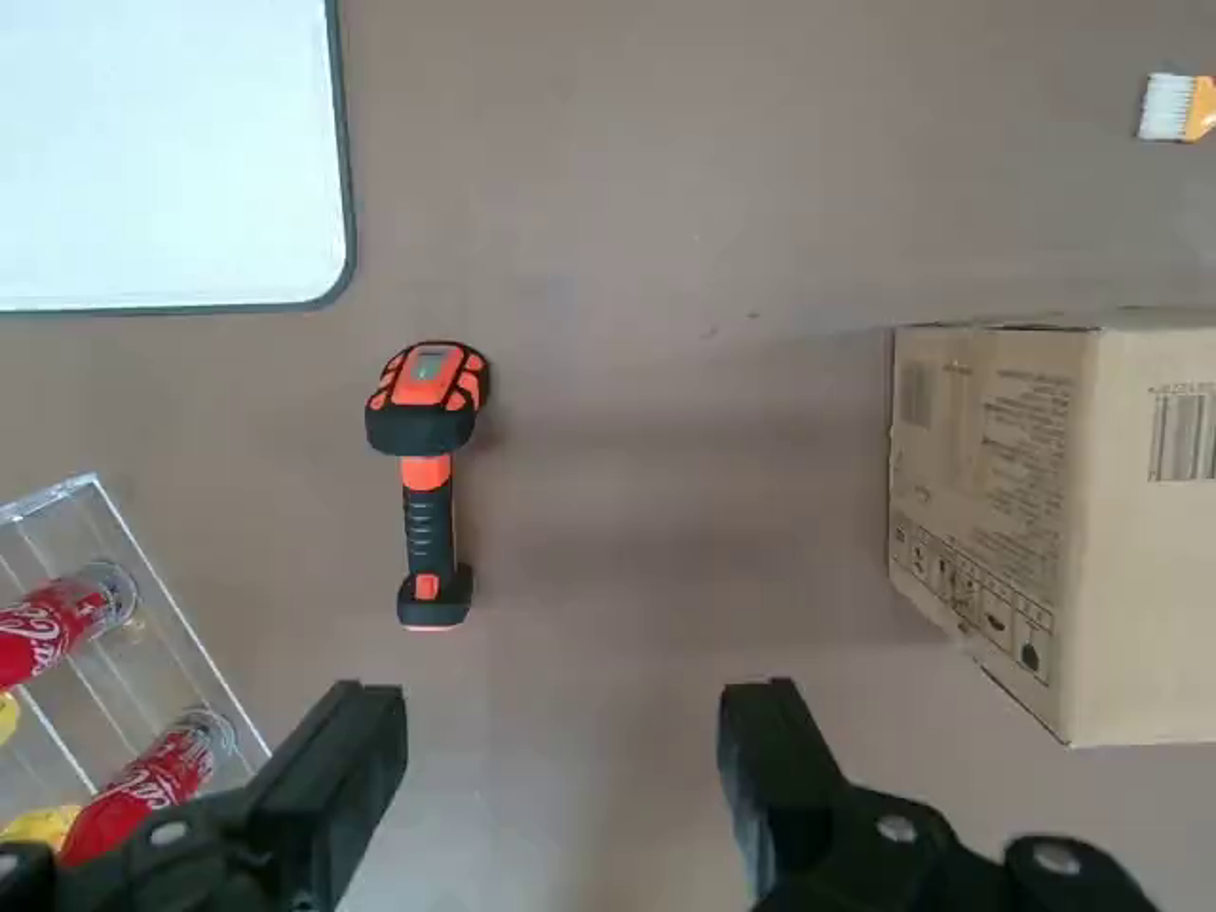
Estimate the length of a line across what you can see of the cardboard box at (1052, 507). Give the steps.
Physical size: about 20.1 cm
Endpoints: (1052, 320), (1052, 730)
Apparent size = 730 - 320 = 410 px
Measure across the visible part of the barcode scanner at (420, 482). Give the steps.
Physical size: about 20.1 cm
Endpoints: (408, 627), (432, 341)
Apparent size = sqrt((432 - 408)^2 + (627 - 341)^2) = 287 px
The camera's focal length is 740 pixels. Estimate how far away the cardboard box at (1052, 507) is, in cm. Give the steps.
Depth = focal length * physical size / apparent size = 740 * 20.1 / 410 = 36.3 cm
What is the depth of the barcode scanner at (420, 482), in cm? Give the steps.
Depth = focal length * physical size / apparent size = 740 * 20.1 / 287 = 51.8 cm
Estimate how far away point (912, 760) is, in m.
0.616
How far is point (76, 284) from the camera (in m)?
0.529
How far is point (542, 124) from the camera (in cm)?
51.4
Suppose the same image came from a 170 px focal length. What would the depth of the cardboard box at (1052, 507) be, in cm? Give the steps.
Depth = focal length * physical size / apparent size = 170 * 20.1 / 410 = 8.3 cm
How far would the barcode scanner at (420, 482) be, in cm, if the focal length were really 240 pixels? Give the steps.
Depth = focal length * physical size / apparent size = 240 * 20.1 / 287 = 16.8 cm
